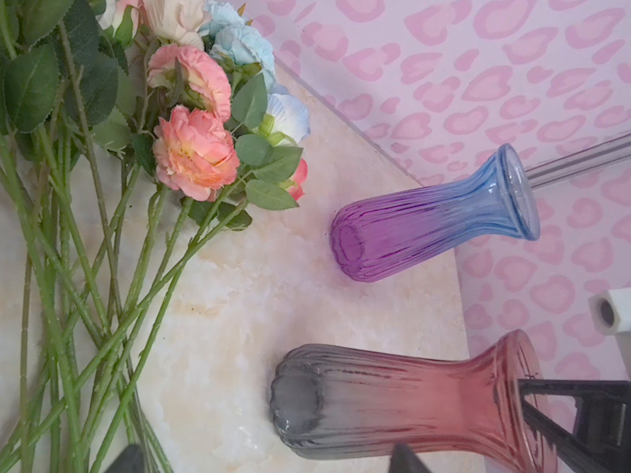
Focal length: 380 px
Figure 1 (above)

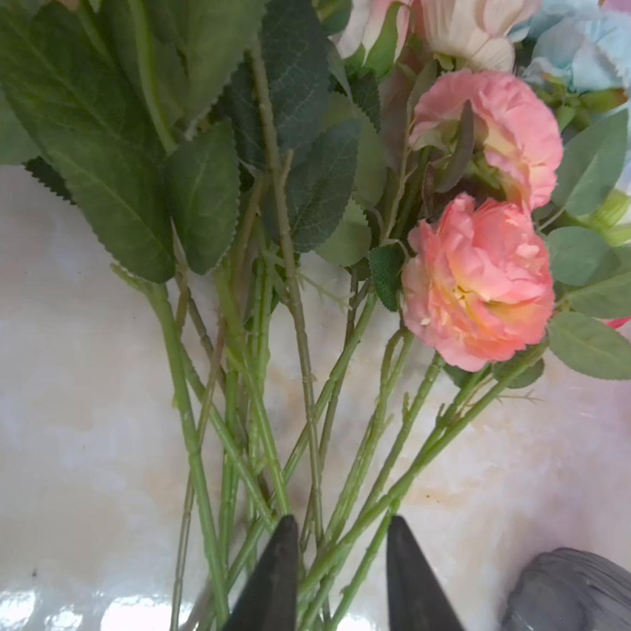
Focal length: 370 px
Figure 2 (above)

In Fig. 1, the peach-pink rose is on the left.
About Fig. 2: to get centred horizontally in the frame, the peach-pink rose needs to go left.
